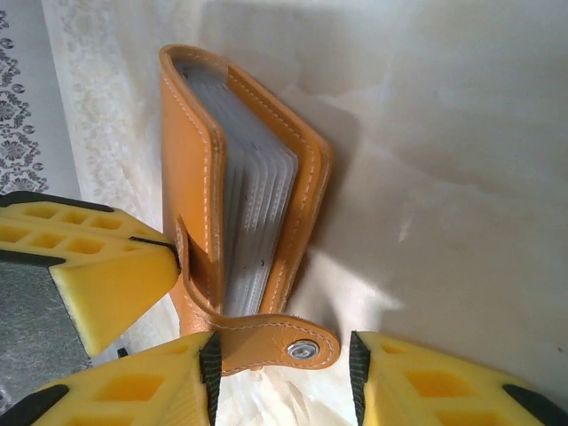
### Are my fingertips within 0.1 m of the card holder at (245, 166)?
Yep

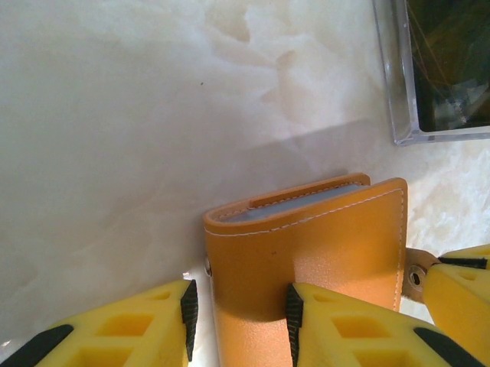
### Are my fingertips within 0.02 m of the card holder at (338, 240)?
Nope

